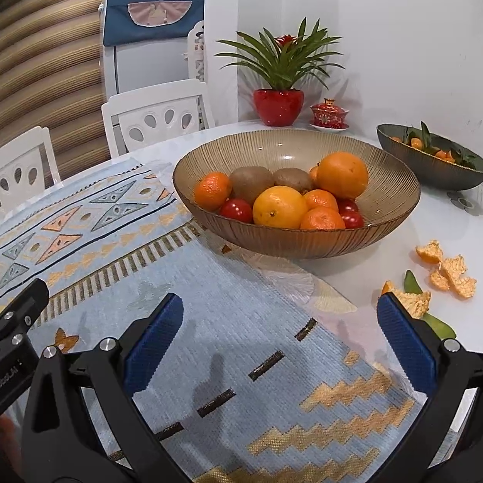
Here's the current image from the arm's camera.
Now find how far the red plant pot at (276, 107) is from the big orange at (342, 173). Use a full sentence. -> The 3D distance between the big orange at (342, 173) and the red plant pot at (276, 107) comes to 0.489 metres.
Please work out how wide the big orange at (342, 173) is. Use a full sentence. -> Width-wise, the big orange at (342, 173) comes in at 0.057 metres.
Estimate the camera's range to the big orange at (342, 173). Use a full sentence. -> The distance between the lens and the big orange at (342, 173) is 0.239 metres.
